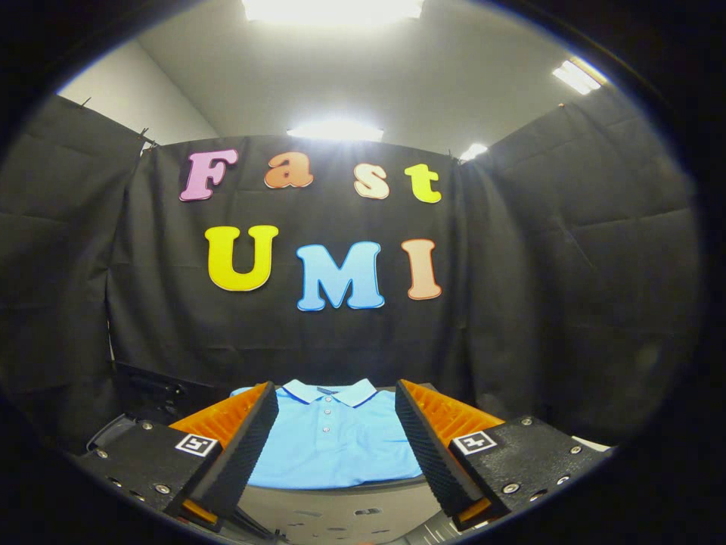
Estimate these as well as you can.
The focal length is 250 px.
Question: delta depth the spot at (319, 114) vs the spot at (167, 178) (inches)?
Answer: 49.8 inches

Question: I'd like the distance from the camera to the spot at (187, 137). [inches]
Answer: 57.8 inches

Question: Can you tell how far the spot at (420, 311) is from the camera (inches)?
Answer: 40.7 inches

